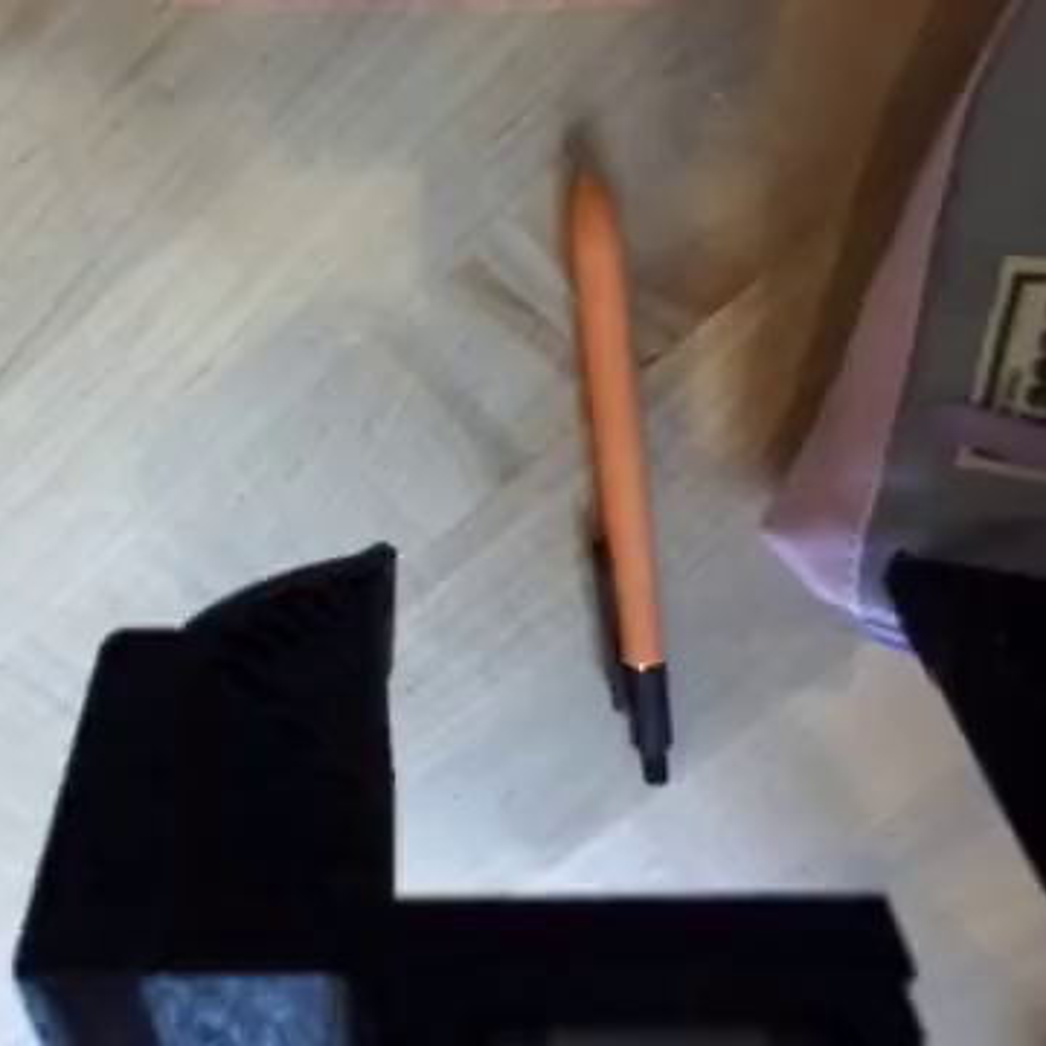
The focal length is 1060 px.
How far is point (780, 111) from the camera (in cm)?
22.4
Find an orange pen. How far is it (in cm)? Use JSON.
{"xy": [597, 257], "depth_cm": 22.7}
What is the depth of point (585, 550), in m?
0.25
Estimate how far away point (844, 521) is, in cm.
21.7
